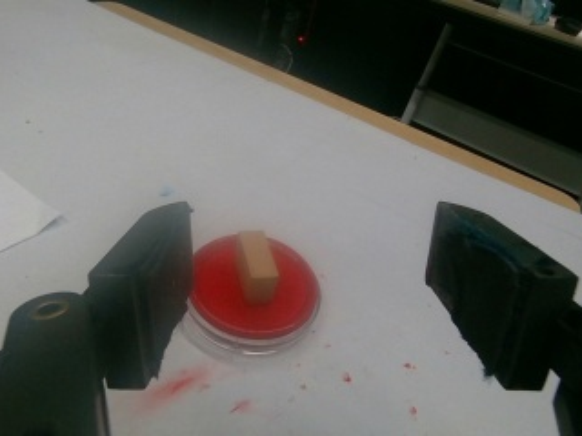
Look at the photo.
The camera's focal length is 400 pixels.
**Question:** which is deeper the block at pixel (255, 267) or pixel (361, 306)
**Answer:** Pixel (361, 306).

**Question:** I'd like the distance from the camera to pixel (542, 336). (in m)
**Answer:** 0.070 m.

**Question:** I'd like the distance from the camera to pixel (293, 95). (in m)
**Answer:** 0.493 m.

